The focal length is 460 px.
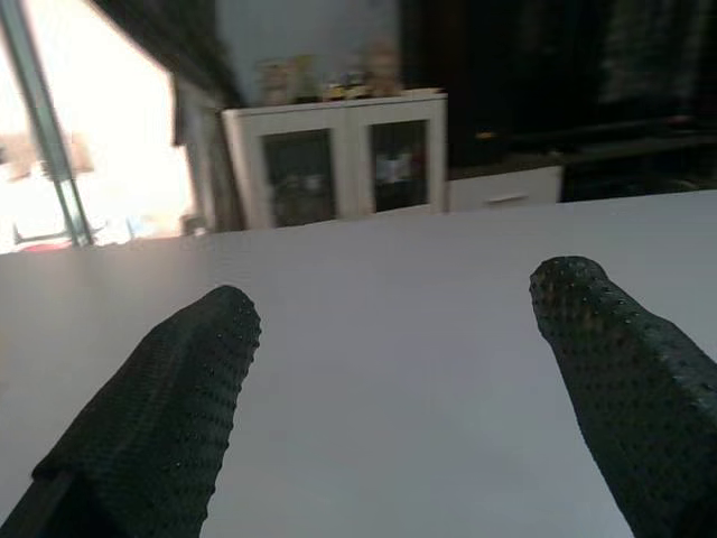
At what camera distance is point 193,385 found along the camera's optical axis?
0.227 ft

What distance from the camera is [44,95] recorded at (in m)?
1.284

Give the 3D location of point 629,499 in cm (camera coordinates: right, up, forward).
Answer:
(4.1, -3.5, 6.8)

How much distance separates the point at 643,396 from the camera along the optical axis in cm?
6.6

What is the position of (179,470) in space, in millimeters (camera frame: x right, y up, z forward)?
(-26, -29, 64)

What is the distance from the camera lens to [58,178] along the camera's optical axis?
1.367 m

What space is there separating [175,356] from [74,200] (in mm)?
1600

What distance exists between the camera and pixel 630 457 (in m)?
0.068

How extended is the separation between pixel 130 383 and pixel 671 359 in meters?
0.077

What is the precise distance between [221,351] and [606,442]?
0.219 ft

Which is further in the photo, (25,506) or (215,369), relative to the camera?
(215,369)

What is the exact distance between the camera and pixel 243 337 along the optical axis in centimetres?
9.2

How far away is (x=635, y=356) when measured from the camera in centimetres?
6.8

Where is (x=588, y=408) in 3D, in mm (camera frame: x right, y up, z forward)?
(40, -25, 79)

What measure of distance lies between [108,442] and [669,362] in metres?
0.075

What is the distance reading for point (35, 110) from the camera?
129.3cm

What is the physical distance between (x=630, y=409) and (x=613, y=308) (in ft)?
0.055

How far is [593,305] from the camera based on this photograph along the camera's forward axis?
81 millimetres
